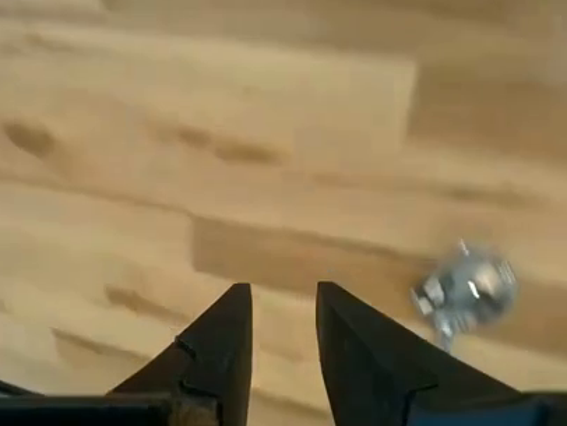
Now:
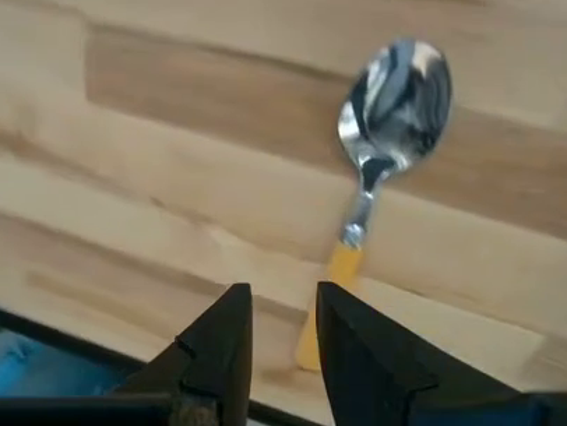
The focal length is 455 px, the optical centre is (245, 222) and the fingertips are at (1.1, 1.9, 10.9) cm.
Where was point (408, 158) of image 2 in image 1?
[480, 320]
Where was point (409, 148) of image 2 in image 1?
[481, 313]
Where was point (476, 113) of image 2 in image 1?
[541, 284]
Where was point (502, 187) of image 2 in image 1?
out of view
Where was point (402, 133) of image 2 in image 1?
[474, 303]
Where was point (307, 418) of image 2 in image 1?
out of view
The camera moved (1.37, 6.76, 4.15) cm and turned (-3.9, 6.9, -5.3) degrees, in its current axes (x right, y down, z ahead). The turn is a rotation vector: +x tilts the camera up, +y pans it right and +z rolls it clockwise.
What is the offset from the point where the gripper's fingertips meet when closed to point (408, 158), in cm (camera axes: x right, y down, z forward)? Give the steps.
Same point in image 1: (480, 320)
Lens distortion: small
With the camera's turn undone = (480, 320) rotated by (3.9, -6.9, 5.3) degrees = (404, 301)
Disparity in y = 301 - 158 = 143 px
Pixels from centre = 301 - 222 = 79 px
Depth = (focal length * move down - pixels from centre * move ahead) / disparity = (455 * 6.76 - 79 * 4.15) / 143 = (3075.8 - 327.85) / 143 = 2747.95 / 143 = 19.2 cm
Right of the camera = (x - centre x) * depth / focal length = (408 - 245) * 19.2 / 455 = 6.9 cm
Down from the camera = (y - centre y) * depth / focal length = (158 - 222) * 19.2 / 455 = -2.7 cm
Offset = (right, down, depth) - fingertips = (6.9, -2.7, 19.2) - (1.1, 1.9, 10.9) = (5.8, -4.6, 8.3) cm
Between the fingers? no
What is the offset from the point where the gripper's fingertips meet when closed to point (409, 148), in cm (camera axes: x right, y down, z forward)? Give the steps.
Same point in image 1: (481, 313)
Lens distortion: small
With the camera's turn undone = (481, 313) rotated by (3.9, -6.9, 5.3) degrees = (406, 295)
Disparity in y = 295 - 148 = 147 px
Pixels from centre = 295 - 222 = 73 px
Depth = (focal length * move down - pixels from centre * move ahead) / disparity = (455 * 6.76 - 73 * 4.15) / 147 = (3075.8 - 302.95) / 147 = 2772.85 / 147 = 18.9 cm
Right of the camera = (x - centre x) * depth / focal length = (409 - 245) * 18.9 / 455 = 6.8 cm
Down from the camera = (y - centre y) * depth / focal length = (148 - 222) * 18.9 / 455 = -3.1 cm
Offset = (right, down, depth) - fingertips = (6.8, -3.1, 18.9) - (1.1, 1.9, 10.9) = (5.7, -5.0, 8.0) cm
Between the fingers? no
